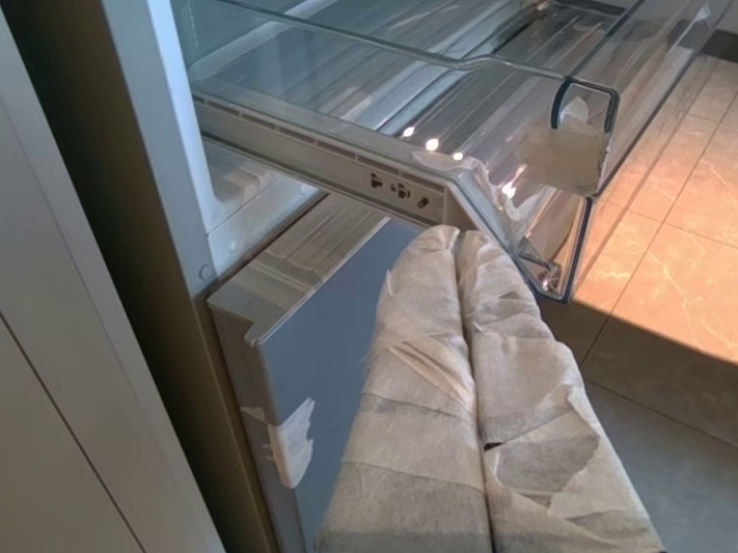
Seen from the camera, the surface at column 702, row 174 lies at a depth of 1.85 meters.
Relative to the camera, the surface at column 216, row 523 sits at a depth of 0.71 meters.
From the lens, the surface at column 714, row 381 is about 1.36 meters away.
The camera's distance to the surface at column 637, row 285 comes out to 1.56 meters.
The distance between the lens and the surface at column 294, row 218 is 0.53 meters.
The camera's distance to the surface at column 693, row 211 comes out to 1.74 meters.
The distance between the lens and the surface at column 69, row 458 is 0.44 meters.
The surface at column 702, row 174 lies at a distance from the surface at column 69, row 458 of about 1.85 meters.
